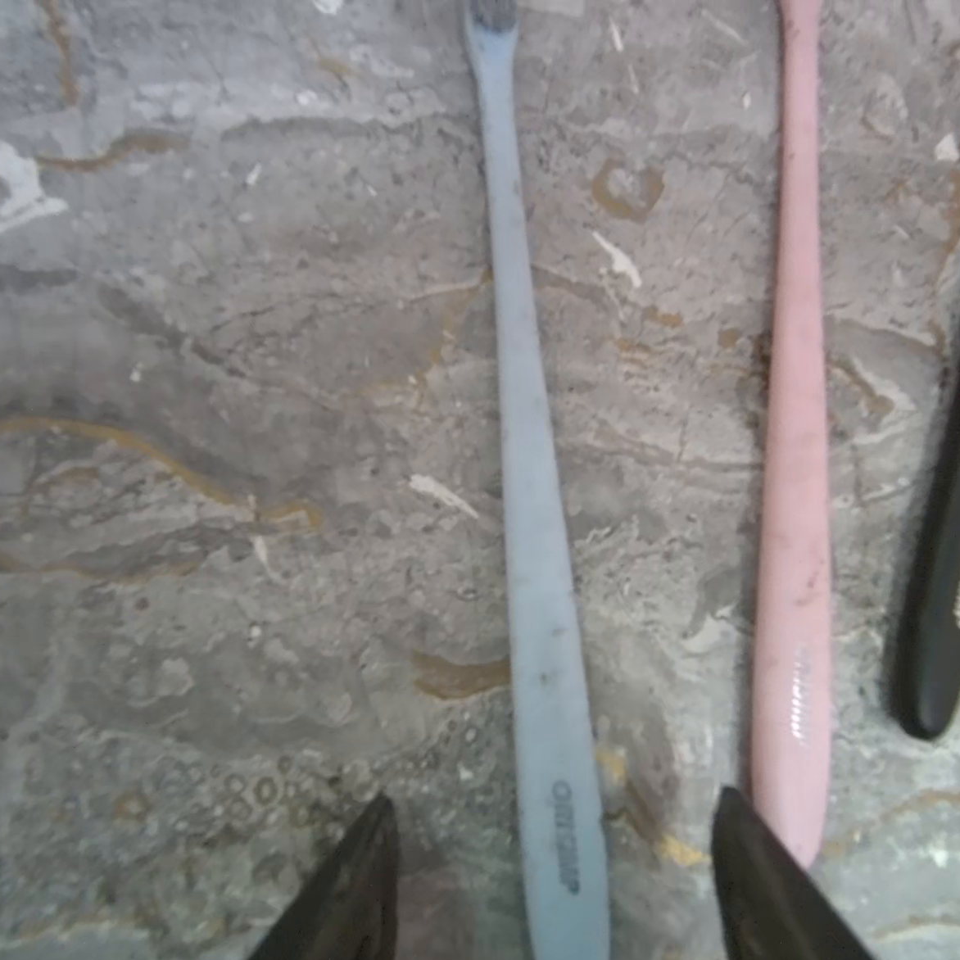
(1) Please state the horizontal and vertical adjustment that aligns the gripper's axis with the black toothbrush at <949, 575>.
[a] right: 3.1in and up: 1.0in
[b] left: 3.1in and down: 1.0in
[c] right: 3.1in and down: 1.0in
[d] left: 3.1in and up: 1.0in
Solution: a
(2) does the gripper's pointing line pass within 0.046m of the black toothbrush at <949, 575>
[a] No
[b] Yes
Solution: a
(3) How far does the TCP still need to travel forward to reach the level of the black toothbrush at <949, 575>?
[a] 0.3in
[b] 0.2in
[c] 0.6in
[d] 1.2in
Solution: d
